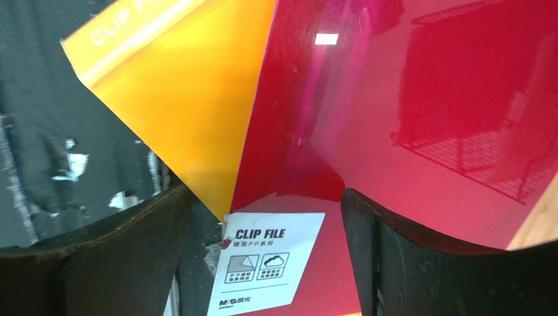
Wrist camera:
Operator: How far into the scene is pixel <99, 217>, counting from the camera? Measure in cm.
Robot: 15.1 centimetres.
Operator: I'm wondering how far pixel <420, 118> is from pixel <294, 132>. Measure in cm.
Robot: 7.6 centimetres.
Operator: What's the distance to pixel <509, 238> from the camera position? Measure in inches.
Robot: 8.6 inches.
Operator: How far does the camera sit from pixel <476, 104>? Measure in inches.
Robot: 6.5 inches.
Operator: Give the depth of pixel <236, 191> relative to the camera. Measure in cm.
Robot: 13.5 centimetres.
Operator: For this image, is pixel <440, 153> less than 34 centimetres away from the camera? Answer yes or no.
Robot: Yes.
